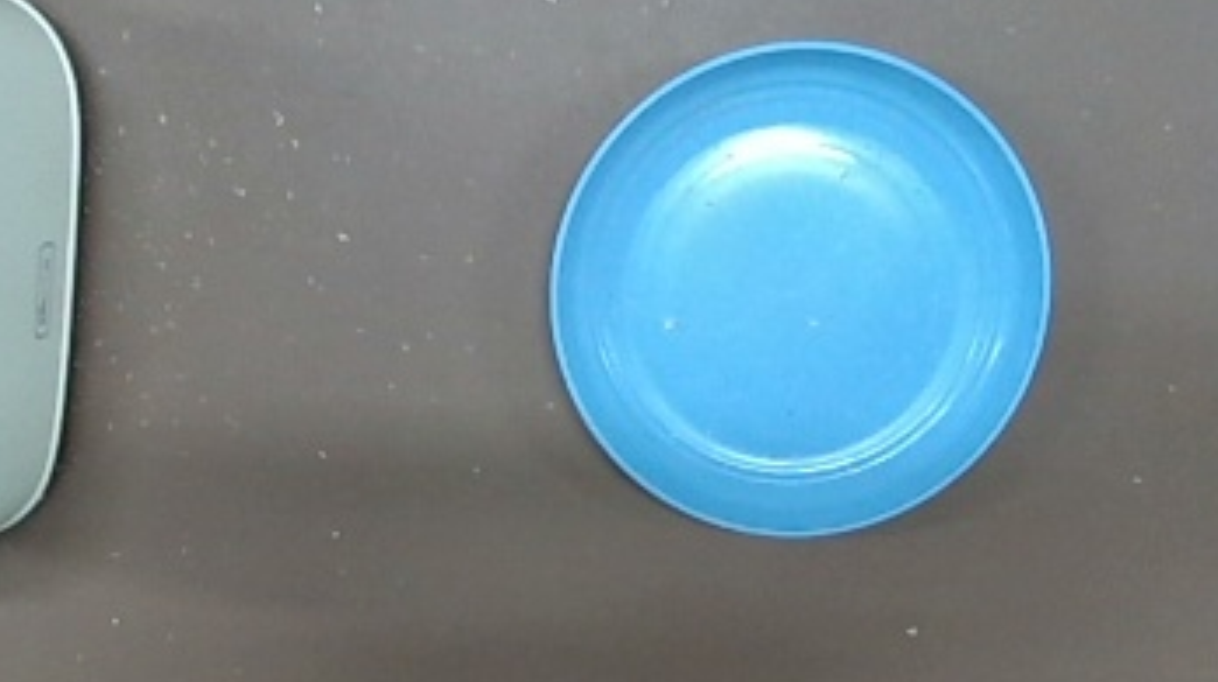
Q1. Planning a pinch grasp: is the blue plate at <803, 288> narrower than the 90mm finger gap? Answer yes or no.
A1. No.

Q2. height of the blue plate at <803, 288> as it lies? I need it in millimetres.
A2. Its top is 21mm up.

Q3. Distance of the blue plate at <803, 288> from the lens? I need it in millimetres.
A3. Roughly 557mm from the viewpoint.

